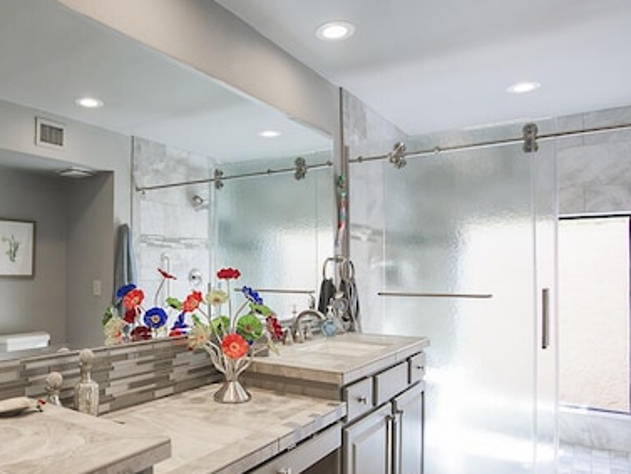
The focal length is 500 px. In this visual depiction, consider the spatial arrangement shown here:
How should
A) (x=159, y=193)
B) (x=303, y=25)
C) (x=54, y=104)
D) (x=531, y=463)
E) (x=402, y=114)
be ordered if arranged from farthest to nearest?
(x=402, y=114) → (x=531, y=463) → (x=303, y=25) → (x=159, y=193) → (x=54, y=104)

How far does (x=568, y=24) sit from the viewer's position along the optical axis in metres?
2.56

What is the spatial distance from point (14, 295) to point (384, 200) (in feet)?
8.26

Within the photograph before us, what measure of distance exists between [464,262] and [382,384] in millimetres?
1130

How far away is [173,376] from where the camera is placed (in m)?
1.88

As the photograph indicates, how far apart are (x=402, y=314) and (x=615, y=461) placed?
2.01 metres

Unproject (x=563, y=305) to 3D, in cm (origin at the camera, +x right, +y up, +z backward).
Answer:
(196, -57, -436)

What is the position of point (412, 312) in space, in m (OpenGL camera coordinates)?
(0.60, -0.48, -3.29)

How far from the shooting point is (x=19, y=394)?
1345 mm

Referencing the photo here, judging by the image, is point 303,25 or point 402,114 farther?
point 402,114

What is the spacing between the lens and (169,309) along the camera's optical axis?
6.28ft

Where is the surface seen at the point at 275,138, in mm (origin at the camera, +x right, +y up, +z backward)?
(-219, 503, -2616)

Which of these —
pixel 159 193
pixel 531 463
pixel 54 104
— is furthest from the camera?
pixel 531 463

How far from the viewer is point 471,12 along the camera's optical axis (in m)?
2.38

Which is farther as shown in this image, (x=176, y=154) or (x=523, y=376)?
(x=523, y=376)

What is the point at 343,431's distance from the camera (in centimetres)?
192

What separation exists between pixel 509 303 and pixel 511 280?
134 mm

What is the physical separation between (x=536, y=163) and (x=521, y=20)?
814 millimetres

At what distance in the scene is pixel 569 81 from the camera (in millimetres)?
3353

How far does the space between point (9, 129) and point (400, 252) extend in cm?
245

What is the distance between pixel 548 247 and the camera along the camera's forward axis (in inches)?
118

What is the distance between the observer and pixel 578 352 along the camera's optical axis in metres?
4.35
